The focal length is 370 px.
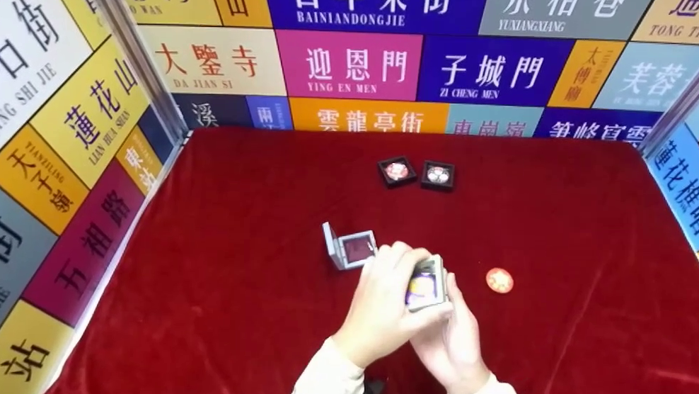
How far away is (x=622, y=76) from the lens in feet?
2.56

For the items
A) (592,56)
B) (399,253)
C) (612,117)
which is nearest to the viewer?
(399,253)

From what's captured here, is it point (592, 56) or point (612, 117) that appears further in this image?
point (612, 117)

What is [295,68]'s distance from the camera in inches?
33.55

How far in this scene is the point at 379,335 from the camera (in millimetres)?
429

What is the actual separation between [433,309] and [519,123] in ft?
2.16

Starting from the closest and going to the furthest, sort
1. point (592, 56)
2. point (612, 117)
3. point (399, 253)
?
point (399, 253) < point (592, 56) < point (612, 117)

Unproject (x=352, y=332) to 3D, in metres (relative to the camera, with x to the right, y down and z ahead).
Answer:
(0.004, 0.162, 0.445)

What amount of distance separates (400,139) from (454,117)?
0.14 m

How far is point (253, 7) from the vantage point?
0.75 meters

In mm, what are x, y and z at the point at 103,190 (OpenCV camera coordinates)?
(-485, -12, 778)

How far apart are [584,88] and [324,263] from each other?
27.59 inches

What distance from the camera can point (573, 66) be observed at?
30.47 inches

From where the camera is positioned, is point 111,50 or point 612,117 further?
point 612,117

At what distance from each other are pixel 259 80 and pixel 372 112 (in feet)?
0.89

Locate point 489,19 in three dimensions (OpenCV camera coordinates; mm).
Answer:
(275, -346, 716)

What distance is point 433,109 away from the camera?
2.940ft

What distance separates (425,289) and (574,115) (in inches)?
27.01

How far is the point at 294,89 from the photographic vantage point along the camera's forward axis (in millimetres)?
897

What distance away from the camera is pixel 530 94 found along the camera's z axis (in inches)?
33.03

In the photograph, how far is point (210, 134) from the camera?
967 millimetres

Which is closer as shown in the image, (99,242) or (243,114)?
(99,242)

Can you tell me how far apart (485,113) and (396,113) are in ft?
0.72
